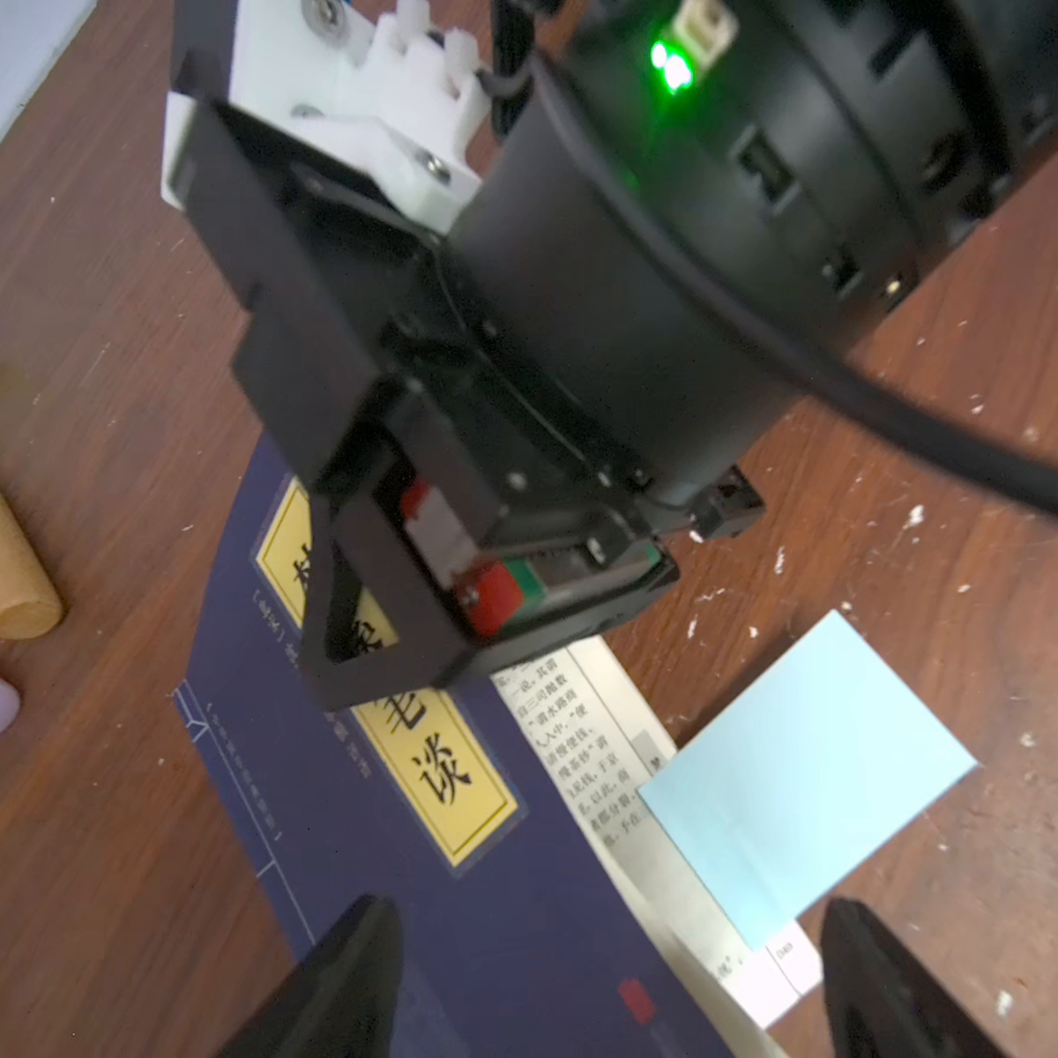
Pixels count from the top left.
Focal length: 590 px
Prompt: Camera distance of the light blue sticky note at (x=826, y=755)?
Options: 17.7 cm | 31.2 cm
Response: 17.7 cm

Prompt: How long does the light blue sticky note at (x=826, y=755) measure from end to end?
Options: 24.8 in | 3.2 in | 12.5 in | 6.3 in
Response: 3.2 in

